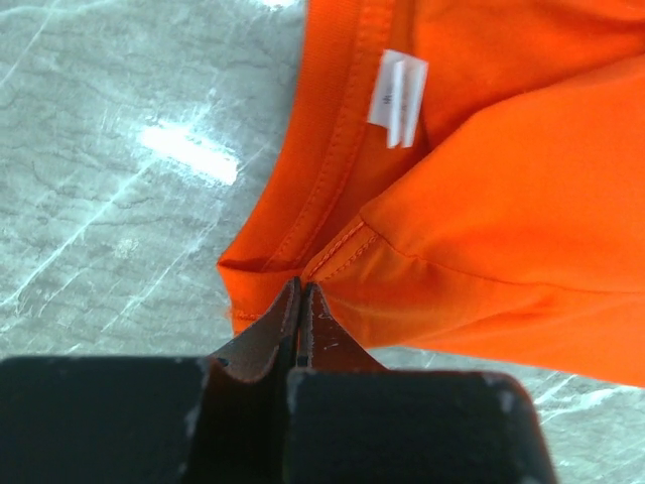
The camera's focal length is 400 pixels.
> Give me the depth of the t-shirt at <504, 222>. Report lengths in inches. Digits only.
6.3
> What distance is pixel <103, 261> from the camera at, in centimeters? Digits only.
16.9
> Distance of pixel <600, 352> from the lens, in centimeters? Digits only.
19.7
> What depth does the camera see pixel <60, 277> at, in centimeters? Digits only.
17.1
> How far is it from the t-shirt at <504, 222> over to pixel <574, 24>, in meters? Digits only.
0.073
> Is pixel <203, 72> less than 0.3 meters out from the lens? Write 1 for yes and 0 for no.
1
